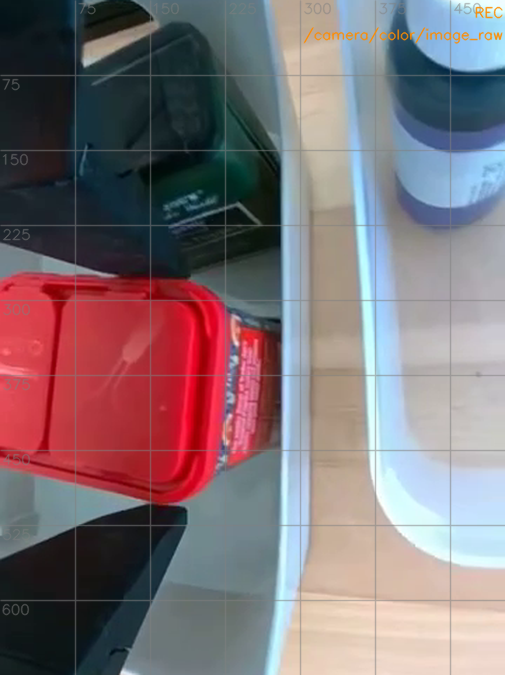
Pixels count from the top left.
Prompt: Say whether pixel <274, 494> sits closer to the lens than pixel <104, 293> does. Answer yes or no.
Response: no

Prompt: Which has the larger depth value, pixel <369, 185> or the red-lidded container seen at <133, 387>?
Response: pixel <369, 185>

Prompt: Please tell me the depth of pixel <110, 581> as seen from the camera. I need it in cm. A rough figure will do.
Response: ~8 centimetres

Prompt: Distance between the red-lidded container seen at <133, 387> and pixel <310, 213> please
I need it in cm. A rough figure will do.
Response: ~11 centimetres

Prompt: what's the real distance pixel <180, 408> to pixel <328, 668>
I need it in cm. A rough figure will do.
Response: ~13 centimetres

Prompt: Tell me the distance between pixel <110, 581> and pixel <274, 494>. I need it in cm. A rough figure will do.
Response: ~10 centimetres

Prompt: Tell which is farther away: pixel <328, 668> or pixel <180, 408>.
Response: pixel <328, 668>

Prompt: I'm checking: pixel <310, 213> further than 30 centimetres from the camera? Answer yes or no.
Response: no

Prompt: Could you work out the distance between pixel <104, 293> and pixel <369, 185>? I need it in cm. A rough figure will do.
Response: ~11 centimetres

